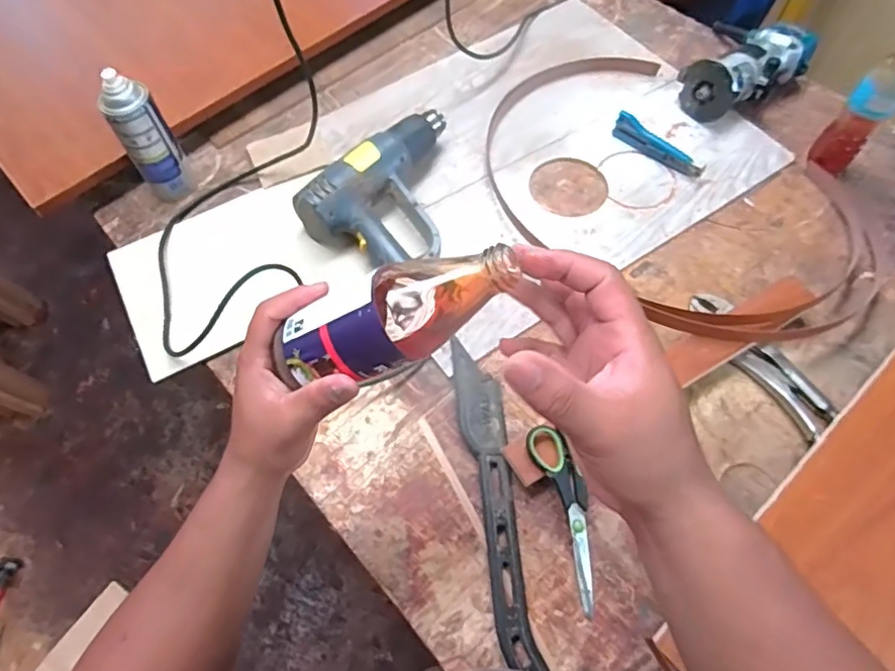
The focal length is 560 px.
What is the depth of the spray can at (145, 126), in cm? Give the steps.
Endpoints: (103, 69), (185, 197)
Real size ≈ 20.6 cm
Size in the image = √((185 − 103)² + (197 − 69)²) = 152 px
Distance = focal length × real size / size in the image = 560 × 20.6 / 152 = 75.9 cm
